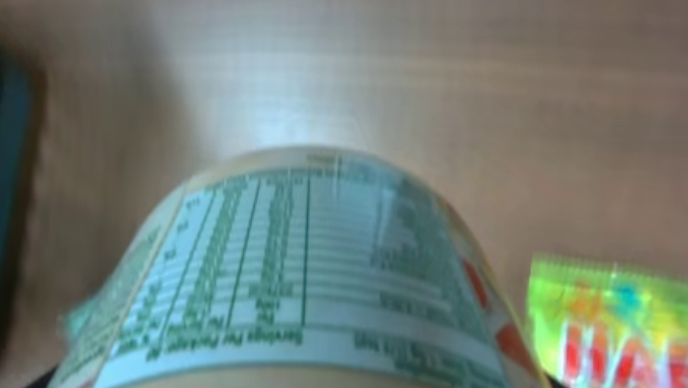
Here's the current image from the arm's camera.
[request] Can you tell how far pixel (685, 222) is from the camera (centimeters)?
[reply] 25.5 centimeters
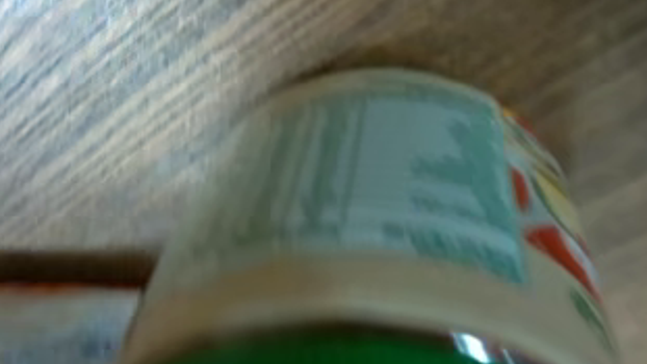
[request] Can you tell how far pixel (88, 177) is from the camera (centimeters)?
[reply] 13.5 centimeters
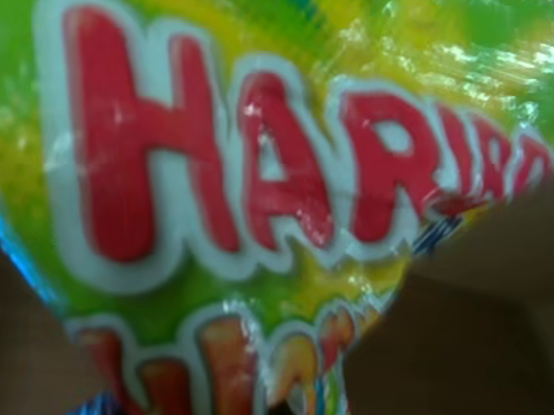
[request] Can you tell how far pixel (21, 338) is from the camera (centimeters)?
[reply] 21.2 centimeters
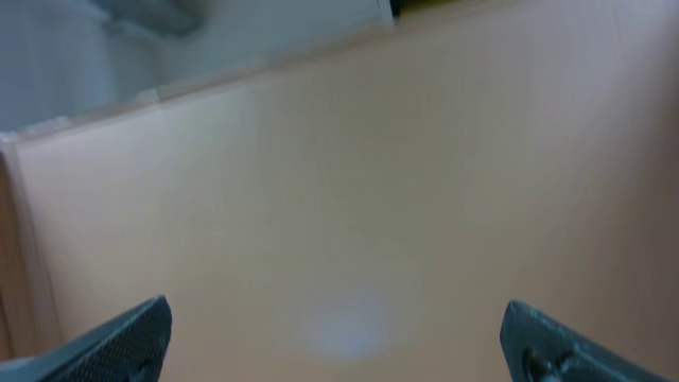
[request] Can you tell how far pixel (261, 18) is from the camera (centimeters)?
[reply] 236.5 centimeters
